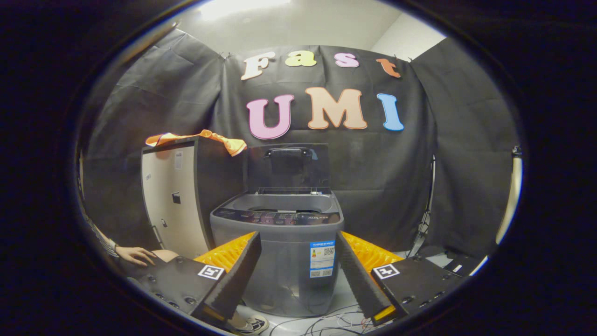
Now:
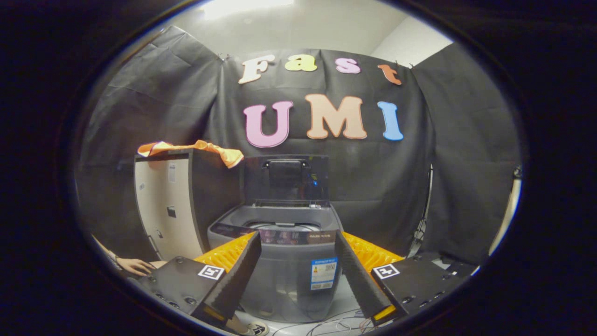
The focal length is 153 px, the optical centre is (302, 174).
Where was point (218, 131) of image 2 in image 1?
[222, 125]
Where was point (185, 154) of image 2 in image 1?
[191, 142]
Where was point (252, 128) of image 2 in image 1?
[255, 121]
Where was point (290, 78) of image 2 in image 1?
[291, 73]
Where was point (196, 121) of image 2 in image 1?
[200, 116]
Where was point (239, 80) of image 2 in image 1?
[242, 77]
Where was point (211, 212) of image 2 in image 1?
[215, 198]
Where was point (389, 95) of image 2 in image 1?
[388, 88]
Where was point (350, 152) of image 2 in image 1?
[351, 143]
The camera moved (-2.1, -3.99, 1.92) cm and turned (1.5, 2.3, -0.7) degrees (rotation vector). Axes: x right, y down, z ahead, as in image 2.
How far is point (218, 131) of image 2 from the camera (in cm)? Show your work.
In image 1: (222, 125)
Lens distortion: too large to triangulate
Estimated depth ≈ 82.4 cm
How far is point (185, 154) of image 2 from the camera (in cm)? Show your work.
In image 1: (191, 142)
Lens distortion: too large to triangulate
Estimated depth ≈ 30.8 cm
